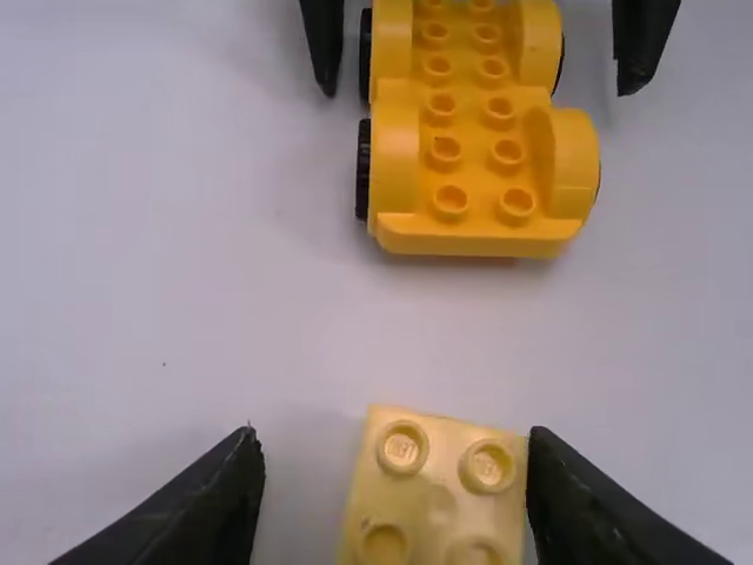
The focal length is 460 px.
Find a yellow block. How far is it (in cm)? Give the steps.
Pixel: (438, 491)
Endpoints: (352, 485), (523, 493)
Apparent size = sqrt((523 - 352)^2 + (493 - 485)^2) = 171 px
Actual size: about 3.0 cm
Depth = focal length * actual size / apparent size = 460 * 3.0 / 171 = 8.1 cm
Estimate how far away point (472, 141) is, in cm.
11.9
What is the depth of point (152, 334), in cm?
11.4
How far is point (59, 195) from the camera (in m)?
0.131
